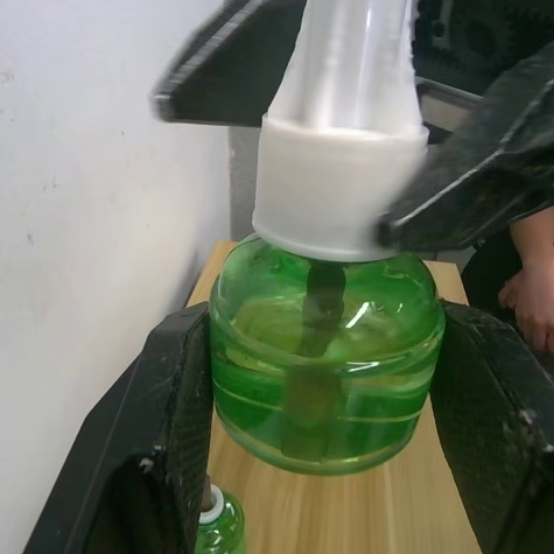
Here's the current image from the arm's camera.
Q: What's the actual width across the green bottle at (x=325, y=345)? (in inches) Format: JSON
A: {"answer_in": 1.5}
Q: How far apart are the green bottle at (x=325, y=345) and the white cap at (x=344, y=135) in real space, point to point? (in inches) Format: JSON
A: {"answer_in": 1.2}
